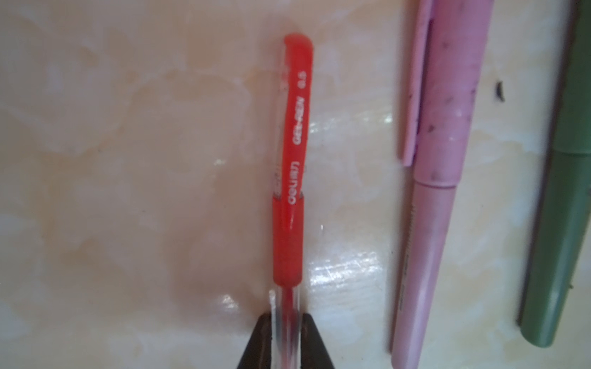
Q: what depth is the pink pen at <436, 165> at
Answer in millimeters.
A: 75 mm, roughly.
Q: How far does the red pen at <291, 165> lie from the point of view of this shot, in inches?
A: Maybe 2.9 in.
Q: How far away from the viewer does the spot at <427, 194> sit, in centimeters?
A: Roughly 7.9 cm from the viewpoint.
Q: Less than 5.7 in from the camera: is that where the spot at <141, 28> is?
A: yes
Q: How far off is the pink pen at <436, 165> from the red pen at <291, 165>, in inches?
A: approx 1.8 in
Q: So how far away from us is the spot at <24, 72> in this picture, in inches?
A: Roughly 2.5 in from the viewpoint.
